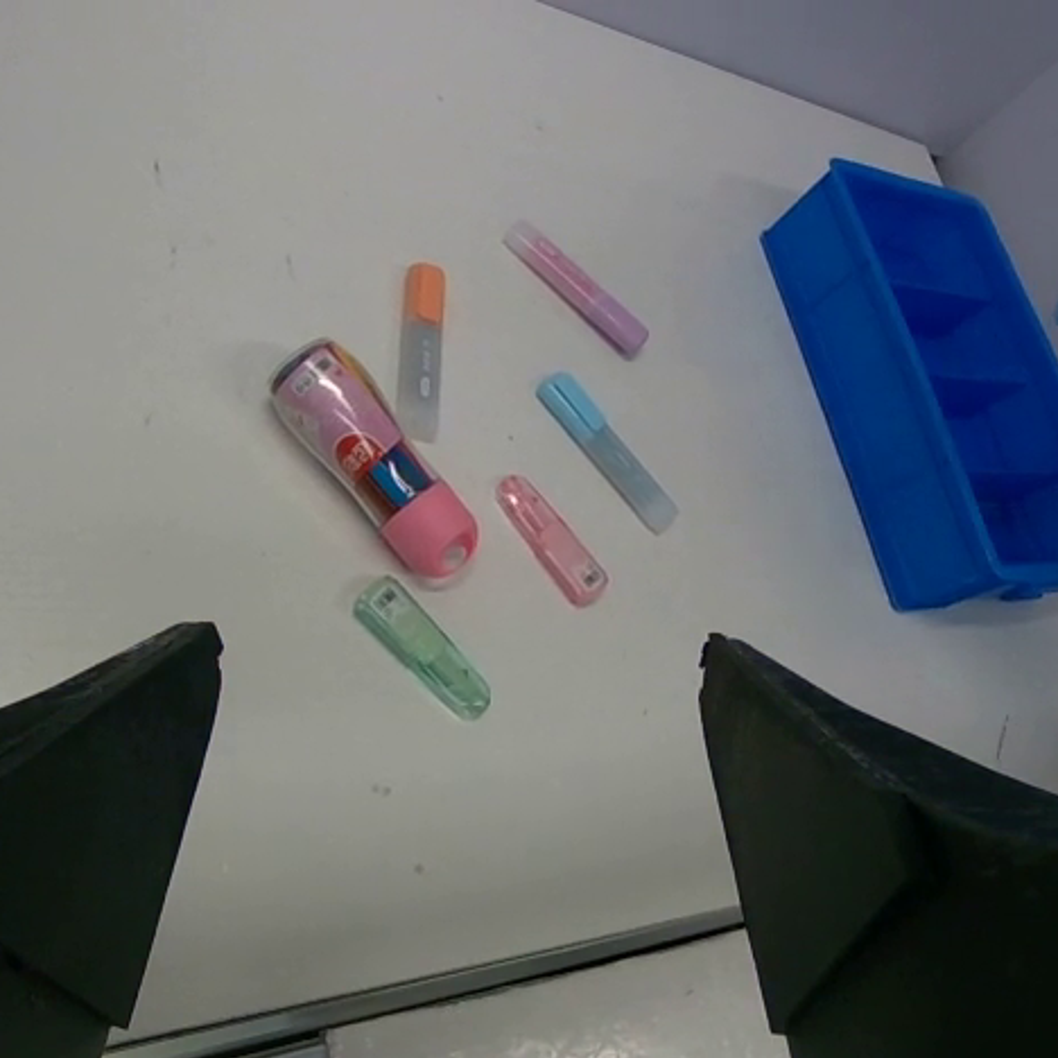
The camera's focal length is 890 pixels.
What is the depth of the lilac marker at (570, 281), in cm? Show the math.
Real span ≈ 11.8 cm
Edges: (511, 227), (641, 346)
Span in the image = √((641 − 511)² + (346 − 227)²) = 176 px
Distance = focal length × real span / span in the image = 890 × 11.8 / 176 = 59.7 cm
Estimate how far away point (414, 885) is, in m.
0.41
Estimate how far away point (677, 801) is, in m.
0.49
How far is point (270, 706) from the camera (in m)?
0.41
